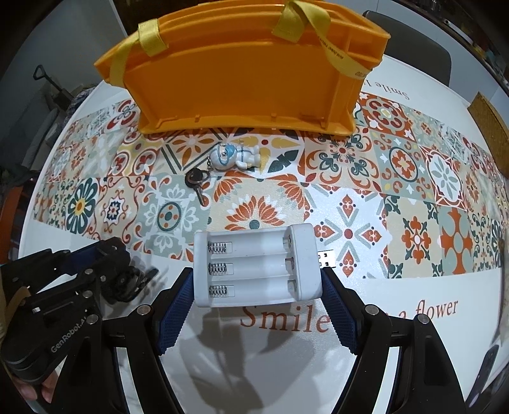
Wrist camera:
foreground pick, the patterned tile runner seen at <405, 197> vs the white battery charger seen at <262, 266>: white battery charger
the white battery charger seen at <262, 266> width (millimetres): 46
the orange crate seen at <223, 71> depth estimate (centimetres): 14.6
